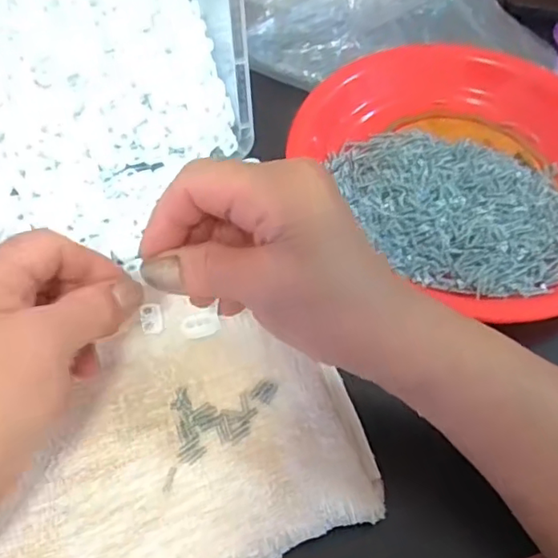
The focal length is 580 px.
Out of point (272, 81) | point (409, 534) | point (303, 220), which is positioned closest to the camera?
point (303, 220)

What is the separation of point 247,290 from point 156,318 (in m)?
0.11

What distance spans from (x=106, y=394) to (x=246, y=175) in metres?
0.15

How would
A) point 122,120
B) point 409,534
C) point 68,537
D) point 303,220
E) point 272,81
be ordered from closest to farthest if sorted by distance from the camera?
point 303,220 → point 68,537 → point 409,534 → point 122,120 → point 272,81

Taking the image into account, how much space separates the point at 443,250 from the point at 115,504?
23.6cm

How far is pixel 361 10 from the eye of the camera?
0.41 metres

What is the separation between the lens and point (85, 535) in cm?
26.6

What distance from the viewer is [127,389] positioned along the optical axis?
1.002 ft

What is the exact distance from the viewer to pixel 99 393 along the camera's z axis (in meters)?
0.30

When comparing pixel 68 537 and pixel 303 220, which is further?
pixel 68 537

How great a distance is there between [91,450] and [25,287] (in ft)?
0.32

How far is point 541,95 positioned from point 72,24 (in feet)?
1.08

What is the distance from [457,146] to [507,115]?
0.06m

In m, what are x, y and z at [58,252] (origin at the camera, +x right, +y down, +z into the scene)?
(-0.096, -0.012, 0.252)

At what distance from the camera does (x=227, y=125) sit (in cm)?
39.4

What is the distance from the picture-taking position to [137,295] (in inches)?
10.67

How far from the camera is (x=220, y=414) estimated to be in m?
0.30

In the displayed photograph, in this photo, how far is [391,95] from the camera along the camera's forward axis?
425mm

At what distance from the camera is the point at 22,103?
1.226ft

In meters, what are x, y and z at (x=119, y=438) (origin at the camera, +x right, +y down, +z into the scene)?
(-0.081, 0.080, 0.292)

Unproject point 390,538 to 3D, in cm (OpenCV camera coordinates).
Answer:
(6.8, 15.8, 35.3)

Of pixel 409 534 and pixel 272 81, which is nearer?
pixel 409 534
